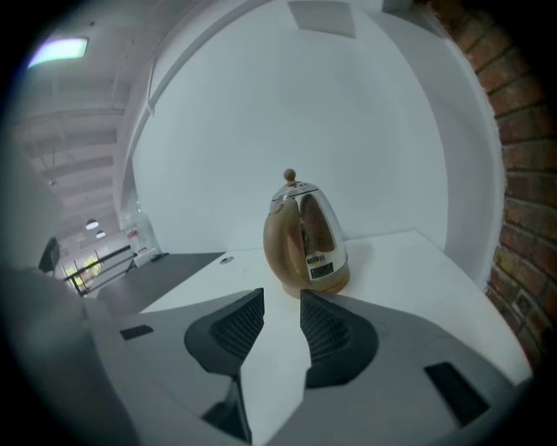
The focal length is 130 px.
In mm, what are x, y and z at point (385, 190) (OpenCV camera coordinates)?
(299, -94, 303)

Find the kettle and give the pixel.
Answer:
(305,239)

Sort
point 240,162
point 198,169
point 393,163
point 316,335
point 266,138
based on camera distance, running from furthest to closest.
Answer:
point 198,169 > point 240,162 > point 266,138 > point 393,163 > point 316,335

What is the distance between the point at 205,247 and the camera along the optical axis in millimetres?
700

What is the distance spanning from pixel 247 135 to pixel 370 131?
400 millimetres

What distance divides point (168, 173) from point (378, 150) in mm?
1096

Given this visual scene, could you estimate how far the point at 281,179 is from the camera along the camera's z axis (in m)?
0.418

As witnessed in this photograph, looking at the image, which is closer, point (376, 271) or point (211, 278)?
point (376, 271)

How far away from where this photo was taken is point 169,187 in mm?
712

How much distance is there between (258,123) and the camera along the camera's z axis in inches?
15.32

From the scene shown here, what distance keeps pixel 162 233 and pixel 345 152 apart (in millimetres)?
1431

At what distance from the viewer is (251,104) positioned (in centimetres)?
37.3

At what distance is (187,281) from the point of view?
0.402 m

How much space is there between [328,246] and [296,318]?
13.1 centimetres

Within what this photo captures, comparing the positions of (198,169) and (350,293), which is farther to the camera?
(198,169)

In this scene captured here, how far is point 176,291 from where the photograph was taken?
35.0 centimetres

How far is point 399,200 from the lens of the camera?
29.3cm

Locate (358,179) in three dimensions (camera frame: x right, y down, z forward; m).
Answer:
(0.222, -0.126, 0.327)
